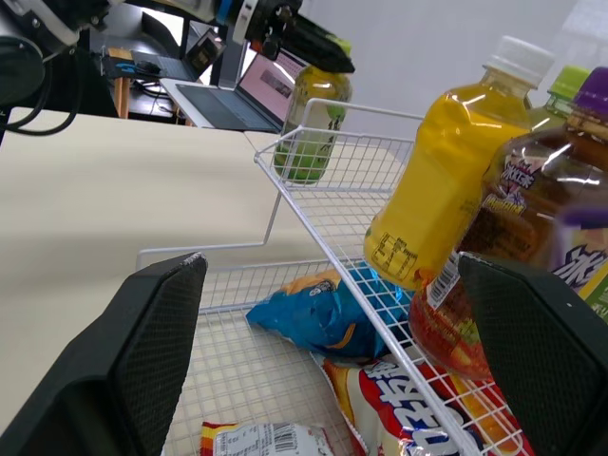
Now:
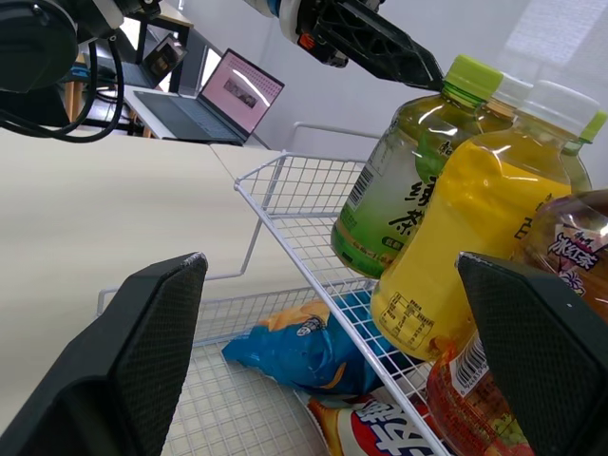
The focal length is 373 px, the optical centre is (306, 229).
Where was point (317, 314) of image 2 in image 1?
[329, 278]
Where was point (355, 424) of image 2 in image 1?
[362, 380]
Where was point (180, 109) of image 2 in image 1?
[219, 101]
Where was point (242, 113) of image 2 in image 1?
[278, 103]
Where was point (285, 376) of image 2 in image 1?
[300, 336]
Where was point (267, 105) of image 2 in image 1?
hidden
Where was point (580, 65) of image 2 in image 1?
out of view
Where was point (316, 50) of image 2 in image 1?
moved
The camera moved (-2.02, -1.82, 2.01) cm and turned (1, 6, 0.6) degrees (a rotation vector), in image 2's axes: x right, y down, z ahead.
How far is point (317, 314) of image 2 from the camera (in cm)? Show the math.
Same point in image 1: (329, 278)
Lens distortion: small
With the camera's turn undone = (329, 278) rotated by (-1, -6, -0.6) degrees = (290, 285)
Disparity in y = 285 - 314 = -29 px
Pixels from centre = 285 - 229 = 56 px
Depth = (focal length × move down - pixels from centre × move ahead) / disparity = (373 × (-1.82) - 56 × 2.01) / (-29) = (-678.86 - 112.56) / (-29) = -791.42 / (-29) = 27.3 cm
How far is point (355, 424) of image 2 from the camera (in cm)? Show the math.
Same point in image 1: (362, 380)
Lens distortion: small
With the camera's turn undone = (362, 380) rotated by (-1, -6, -0.6) degrees = (324, 386)
Disparity in y = 386 - 424 = -38 px
Pixels from centre = 386 - 229 = 157 px
Depth = (focal length × move down - pixels from centre × move ahead) / disparity = (373 × (-1.82) - 157 × 2.01) / (-38) = (-678.86 - 315.57) / (-38) = -994.43 / (-38) = 26.2 cm
